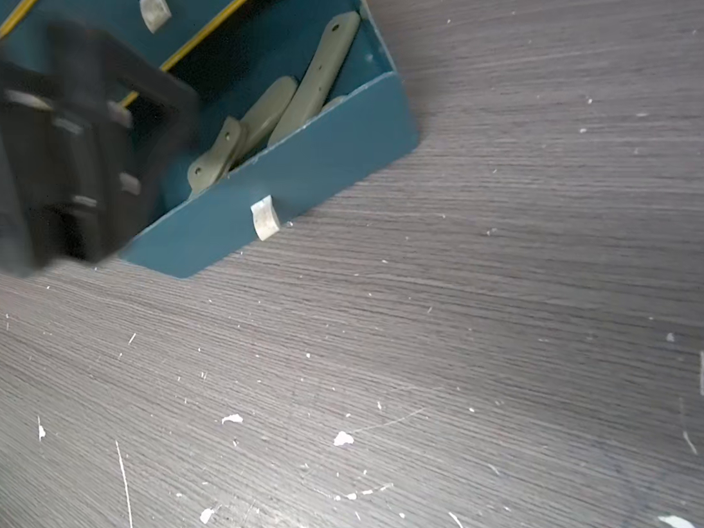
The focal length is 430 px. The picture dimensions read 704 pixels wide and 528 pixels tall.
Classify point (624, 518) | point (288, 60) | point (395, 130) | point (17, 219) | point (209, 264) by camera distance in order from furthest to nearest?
point (288, 60), point (209, 264), point (395, 130), point (624, 518), point (17, 219)

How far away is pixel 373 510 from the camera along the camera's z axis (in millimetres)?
230

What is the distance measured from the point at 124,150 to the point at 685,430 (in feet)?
0.78

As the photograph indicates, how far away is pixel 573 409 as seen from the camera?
218 mm

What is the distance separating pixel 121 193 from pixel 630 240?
22.0cm

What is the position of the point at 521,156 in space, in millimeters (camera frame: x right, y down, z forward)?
(82, -50, 256)

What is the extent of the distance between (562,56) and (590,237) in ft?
0.30

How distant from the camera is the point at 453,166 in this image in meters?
0.27

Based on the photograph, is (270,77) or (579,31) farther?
(270,77)

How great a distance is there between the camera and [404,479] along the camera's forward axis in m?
0.23

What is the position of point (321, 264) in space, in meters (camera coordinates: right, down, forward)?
(-0.022, 0.001, 0.278)

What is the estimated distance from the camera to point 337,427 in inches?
9.73

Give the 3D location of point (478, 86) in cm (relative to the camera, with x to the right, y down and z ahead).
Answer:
(6.5, -9.1, 27.4)

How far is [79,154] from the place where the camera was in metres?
0.12

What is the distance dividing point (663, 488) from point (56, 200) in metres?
0.25

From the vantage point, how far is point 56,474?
1.013 ft

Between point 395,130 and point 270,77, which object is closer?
point 395,130

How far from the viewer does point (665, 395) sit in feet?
0.69

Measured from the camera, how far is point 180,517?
0.863 ft

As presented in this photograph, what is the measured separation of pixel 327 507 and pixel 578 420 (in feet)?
0.42

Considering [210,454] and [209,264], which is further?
[209,264]

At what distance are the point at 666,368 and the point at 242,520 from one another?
8.85 inches

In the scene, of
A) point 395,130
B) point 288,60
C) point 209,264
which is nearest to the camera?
point 395,130
